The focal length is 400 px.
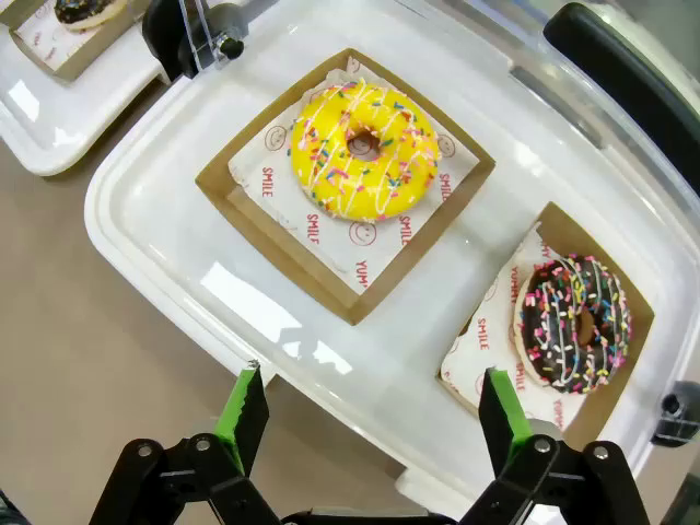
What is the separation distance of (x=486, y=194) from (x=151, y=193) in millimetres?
230

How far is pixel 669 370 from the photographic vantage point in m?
0.249

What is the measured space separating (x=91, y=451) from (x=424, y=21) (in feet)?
1.385

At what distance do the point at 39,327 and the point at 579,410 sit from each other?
1.318 ft

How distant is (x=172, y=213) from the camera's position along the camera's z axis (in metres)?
0.242

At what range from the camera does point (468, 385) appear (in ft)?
0.772

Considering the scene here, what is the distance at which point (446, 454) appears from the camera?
0.236m

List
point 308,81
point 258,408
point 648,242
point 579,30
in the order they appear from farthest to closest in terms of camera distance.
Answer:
point 648,242
point 308,81
point 258,408
point 579,30

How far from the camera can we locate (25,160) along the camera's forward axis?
0.218 meters

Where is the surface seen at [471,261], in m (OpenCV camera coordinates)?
(0.080, -0.006, 0.258)

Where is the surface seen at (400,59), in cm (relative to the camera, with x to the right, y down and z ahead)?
(3.8, -16.3, 27.7)

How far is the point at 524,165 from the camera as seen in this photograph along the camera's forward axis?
0.274 meters

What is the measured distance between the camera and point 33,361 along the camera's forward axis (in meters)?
0.224

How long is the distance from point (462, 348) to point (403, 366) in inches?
1.52

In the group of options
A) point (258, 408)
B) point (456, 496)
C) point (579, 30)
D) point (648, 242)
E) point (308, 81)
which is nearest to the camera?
point (579, 30)

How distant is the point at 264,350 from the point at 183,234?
9.1cm

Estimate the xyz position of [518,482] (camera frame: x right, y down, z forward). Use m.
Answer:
(0.040, 0.051, 0.080)

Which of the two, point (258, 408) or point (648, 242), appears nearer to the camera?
point (258, 408)

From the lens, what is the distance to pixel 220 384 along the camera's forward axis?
239 mm

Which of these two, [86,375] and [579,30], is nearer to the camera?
[579,30]

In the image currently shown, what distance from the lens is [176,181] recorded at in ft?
0.803

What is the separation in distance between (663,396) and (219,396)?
0.340 meters

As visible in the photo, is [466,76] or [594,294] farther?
[466,76]
